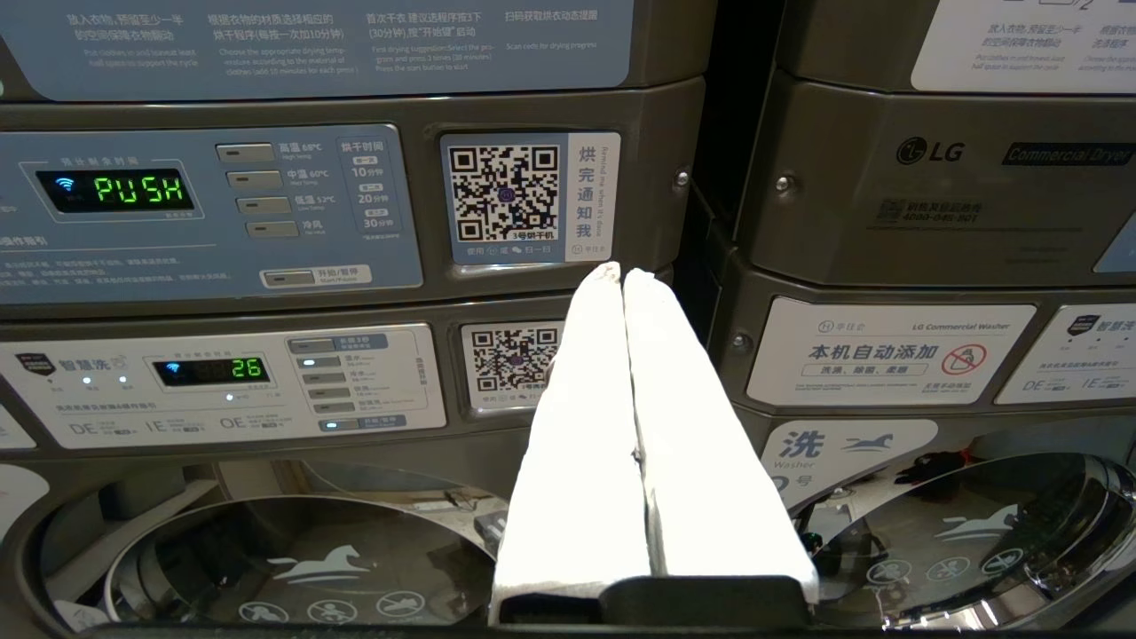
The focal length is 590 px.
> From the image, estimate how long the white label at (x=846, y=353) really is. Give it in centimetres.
19.3 cm
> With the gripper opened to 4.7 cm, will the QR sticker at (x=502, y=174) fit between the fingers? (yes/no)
no
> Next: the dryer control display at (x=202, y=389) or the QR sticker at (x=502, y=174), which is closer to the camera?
the QR sticker
